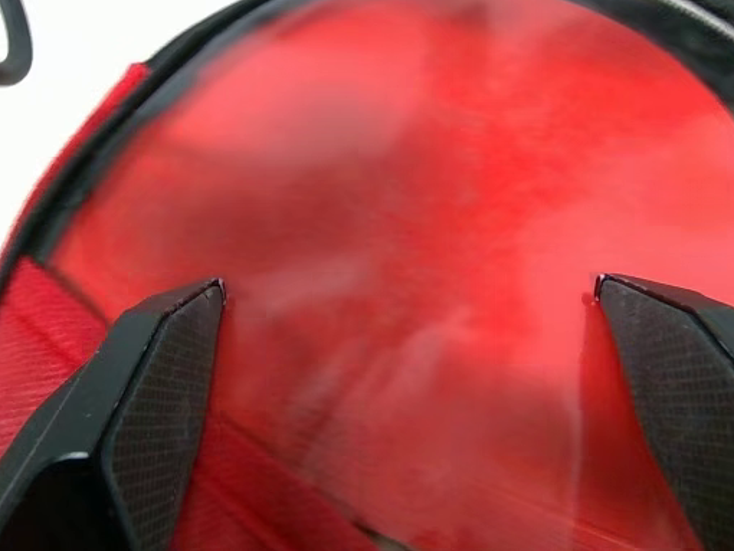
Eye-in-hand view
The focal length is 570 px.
Of pixel (546, 475) and the table tennis paddle seen at (474, 192), which one is farther from the camera?

The table tennis paddle seen at (474, 192).

Camera distance of pixel (123, 438) in mm?

63 mm.

Estimate, in the real 3D scene, the distance from pixel (297, 463) to the table tennis paddle seen at (474, 192). In mm, please.

65 mm.

What's the z-distance of pixel (515, 263) from the camera in mm?

114 mm.

Compared with pixel (724, 143), is pixel (549, 442) farther from the camera?

No.

Let me know the depth of pixel (311, 451). In mm, please.

95 mm.

